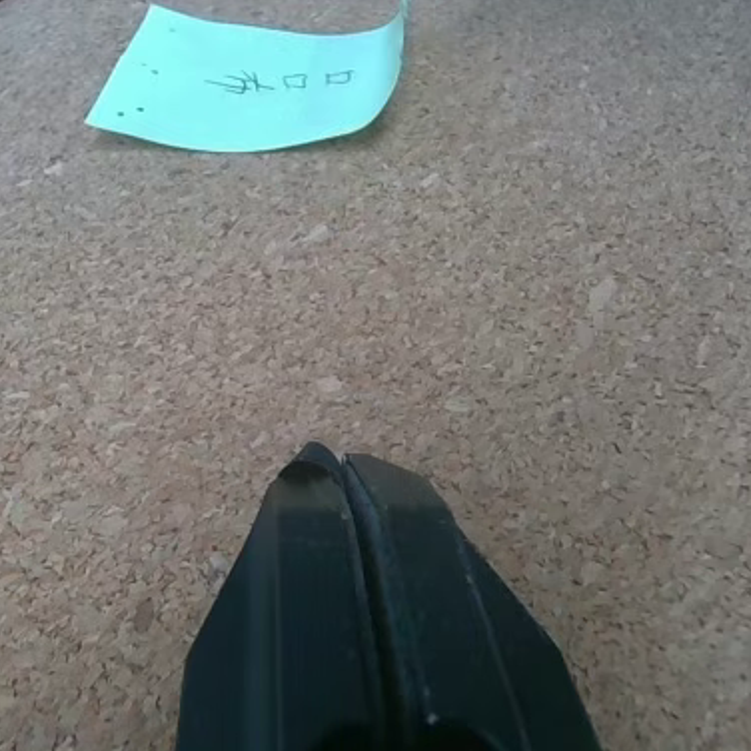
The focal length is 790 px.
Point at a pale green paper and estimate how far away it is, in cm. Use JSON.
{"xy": [180, 88], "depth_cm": 17.8}
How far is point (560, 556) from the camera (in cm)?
9.8
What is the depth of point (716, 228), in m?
0.13
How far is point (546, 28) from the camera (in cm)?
17.8
